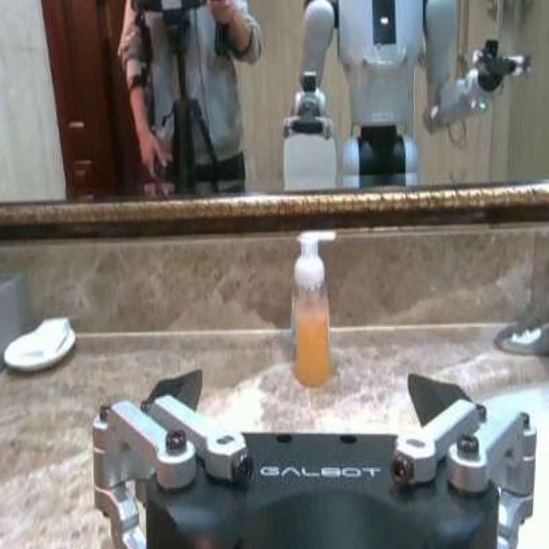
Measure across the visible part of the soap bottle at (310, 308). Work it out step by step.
Physical size: about 4.9 cm
Edge pixels: (292, 308), (329, 309)
Apparent size = sqrt((329 - 292)^2 + (309 - 308)^2) = 37 px
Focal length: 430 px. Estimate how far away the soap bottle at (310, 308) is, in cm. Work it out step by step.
Distance from the camera = focal length * physical size / apparent size = 430 * 4.9 / 37 = 56.9 cm
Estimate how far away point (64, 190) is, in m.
1.25
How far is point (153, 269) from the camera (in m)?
0.72
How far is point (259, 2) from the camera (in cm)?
281.8
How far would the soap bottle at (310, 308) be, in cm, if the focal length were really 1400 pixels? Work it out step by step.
Distance from the camera = focal length * physical size / apparent size = 1400 * 4.9 / 37 = 185.4 cm
